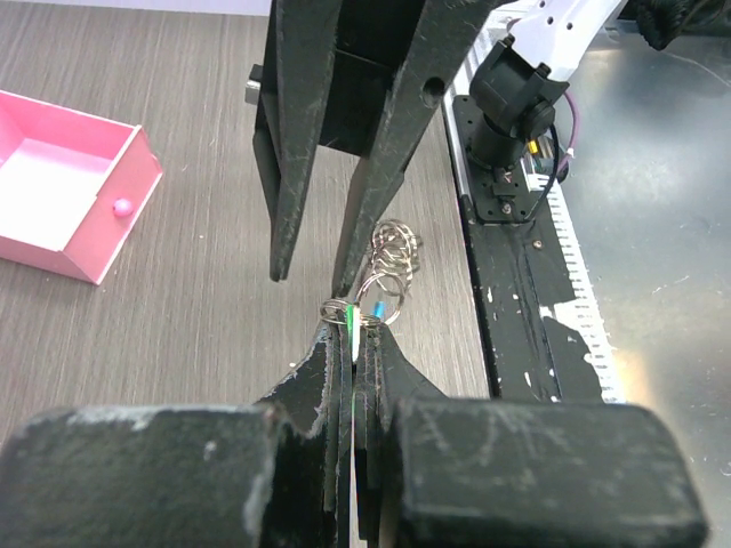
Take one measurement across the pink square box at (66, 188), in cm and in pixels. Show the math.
True size: about 16.1 cm
Opposite edges: (46, 268), (85, 115)
Size in pixels = sqrt((85 - 46)^2 + (268 - 115)^2) = 158 px
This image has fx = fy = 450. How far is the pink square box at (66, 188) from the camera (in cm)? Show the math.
Depth = focal length * true size / size in pixels = 450 * 16.1 / 158 = 45.9 cm
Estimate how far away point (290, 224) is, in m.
0.159
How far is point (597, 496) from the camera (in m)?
0.030
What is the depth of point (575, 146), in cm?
58.8
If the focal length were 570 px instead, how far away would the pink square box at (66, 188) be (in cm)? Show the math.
Depth = focal length * true size / size in pixels = 570 * 16.1 / 158 = 58.1 cm
